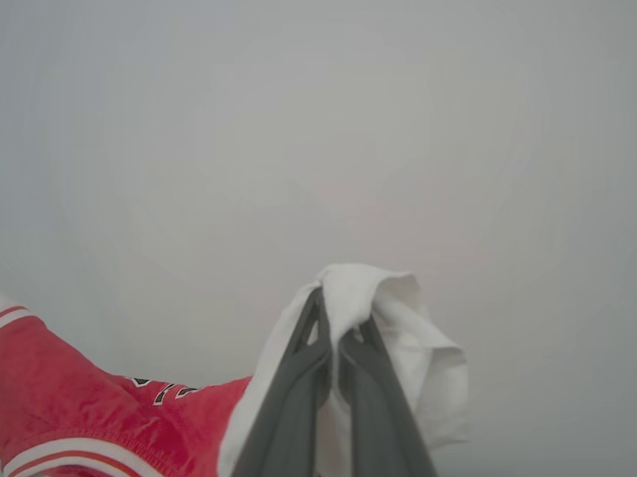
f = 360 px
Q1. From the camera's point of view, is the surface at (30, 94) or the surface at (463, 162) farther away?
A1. The surface at (30, 94).

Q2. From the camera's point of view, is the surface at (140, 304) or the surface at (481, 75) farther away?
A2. The surface at (140, 304).

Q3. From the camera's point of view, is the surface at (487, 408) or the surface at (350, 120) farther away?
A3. The surface at (487, 408).

